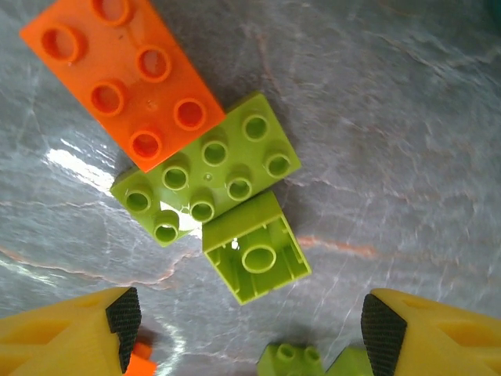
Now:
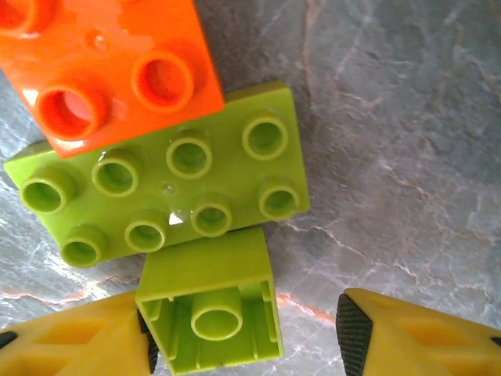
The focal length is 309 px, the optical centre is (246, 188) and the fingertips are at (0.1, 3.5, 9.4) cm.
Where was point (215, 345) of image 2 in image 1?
[263, 276]
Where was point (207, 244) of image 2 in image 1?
[240, 208]
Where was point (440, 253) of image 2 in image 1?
[416, 174]
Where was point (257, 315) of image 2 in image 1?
[286, 249]
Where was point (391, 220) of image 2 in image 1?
[367, 159]
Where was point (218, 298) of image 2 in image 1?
[254, 240]
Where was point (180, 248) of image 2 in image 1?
[225, 216]
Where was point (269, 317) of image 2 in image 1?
[292, 245]
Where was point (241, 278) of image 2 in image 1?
[265, 220]
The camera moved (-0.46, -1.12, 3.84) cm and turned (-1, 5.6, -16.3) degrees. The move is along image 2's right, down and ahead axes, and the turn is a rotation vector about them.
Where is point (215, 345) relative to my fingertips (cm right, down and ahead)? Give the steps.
In image 1: (263, 276)
Lens distortion: small
Corrected for the turn = (263, 276) rotated by (1, -5.6, 16.3) degrees = (209, 268)
Disparity in y = 268 - 345 = -77 px
Pixels from centre = 268 - 188 = 80 px
Depth = (focal length * move down - pixels from centre * move ahead) / disparity = (309 * (-1.12) - 80 * 3.84) / (-77) = (-346.08 - 307.2) / (-77) = -653.28 / (-77) = 8.5 cm
Right of the camera = (x - centre x) * depth / focal length = (215 - 246) * 8.5 / 309 = -0.9 cm
Down from the camera = (y - centre y) * depth / focal length = (345 - 188) * 8.5 / 309 = 4.3 cm
Offset = (right, down, depth) - fingertips = (-0.9, 4.3, 8.5) - (0.1, 3.5, 9.4) = (-1.0, 0.8, -0.9) cm
Between the fingers? yes
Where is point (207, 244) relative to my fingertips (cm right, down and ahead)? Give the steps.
In image 1: (240, 208)
Lens distortion: small
Corrected for the turn = (240, 208) rotated by (1, -5.6, 16.3) degrees = (205, 196)
Disparity in y = 196 - 244 = -48 px
Pixels from centre = 196 - 188 = 8 px
Depth = (focal length * move down - pixels from centre * move ahead) / disparity = (309 * (-1.12) - 8 * 3.84) / (-48) = (-346.08 - 30.72) / (-48) = -376.8 / (-48) = 7.9 cm
Right of the camera = (x - centre x) * depth / focal length = (207 - 246) * 7.9 / 309 = -1.0 cm
Down from the camera = (y - centre y) * depth / focal length = (244 - 188) * 7.9 / 309 = 1.4 cm
Offset = (right, down, depth) - fingertips = (-1.0, 1.4, 7.9) - (0.1, 3.5, 9.4) = (-1.1, -2.1, -1.5) cm
Between the fingers? no
